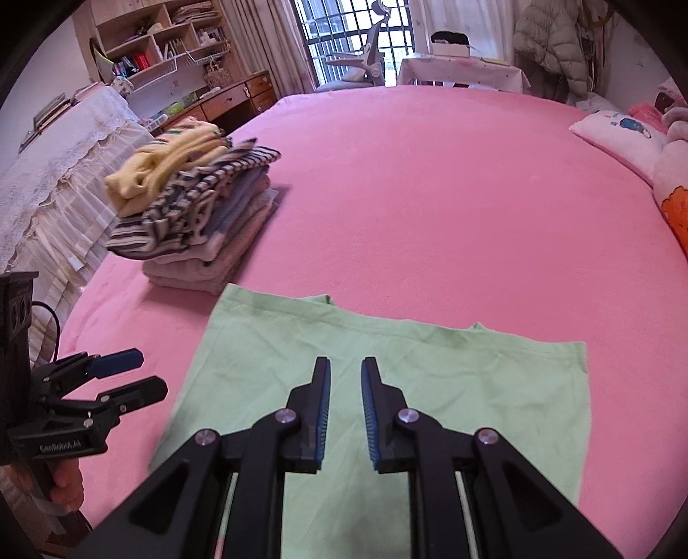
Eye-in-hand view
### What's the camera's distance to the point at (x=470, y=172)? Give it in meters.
about 0.399 m

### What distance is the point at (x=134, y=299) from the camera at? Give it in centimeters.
about 38.7 cm

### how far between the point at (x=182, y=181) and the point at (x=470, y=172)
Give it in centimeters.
about 45.4 cm

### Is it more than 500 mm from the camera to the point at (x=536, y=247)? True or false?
false

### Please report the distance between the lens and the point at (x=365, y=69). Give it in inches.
about 46.9 in

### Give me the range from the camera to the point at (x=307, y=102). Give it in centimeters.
about 89.4 cm

